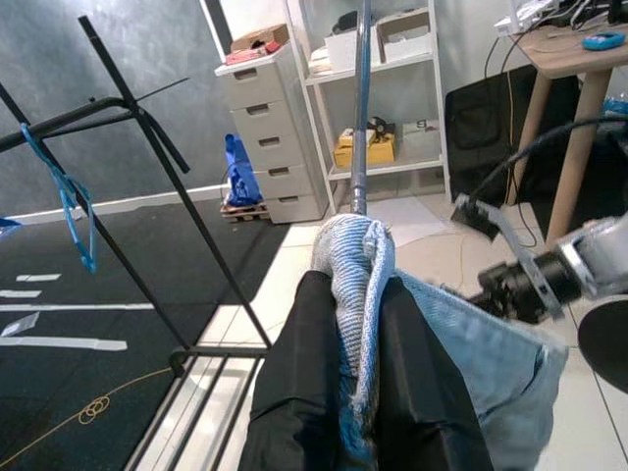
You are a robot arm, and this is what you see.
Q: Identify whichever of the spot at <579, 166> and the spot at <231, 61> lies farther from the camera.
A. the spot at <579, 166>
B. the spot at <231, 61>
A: B.
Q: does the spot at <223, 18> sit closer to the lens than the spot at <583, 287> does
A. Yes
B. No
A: B.
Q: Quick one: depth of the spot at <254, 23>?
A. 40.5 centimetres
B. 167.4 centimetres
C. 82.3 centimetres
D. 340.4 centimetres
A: B.
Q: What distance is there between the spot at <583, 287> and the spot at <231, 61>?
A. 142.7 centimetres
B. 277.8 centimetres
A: A.
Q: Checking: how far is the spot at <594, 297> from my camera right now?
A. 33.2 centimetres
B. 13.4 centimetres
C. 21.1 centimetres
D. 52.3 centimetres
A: A.
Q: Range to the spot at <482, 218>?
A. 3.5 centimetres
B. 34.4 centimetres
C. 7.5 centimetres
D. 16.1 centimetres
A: B.
